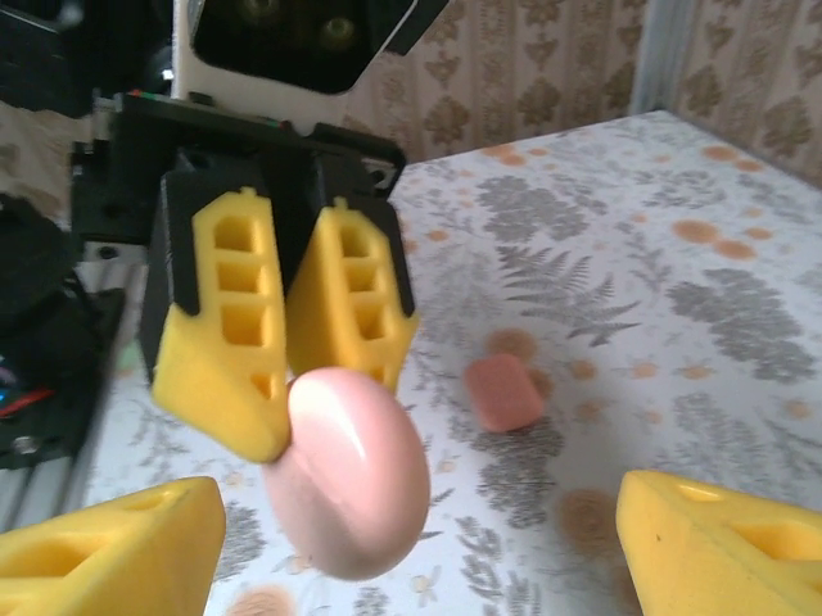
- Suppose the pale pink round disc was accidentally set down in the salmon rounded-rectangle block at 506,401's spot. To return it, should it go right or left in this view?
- Left.
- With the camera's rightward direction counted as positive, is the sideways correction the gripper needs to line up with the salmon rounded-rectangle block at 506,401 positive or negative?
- Positive.
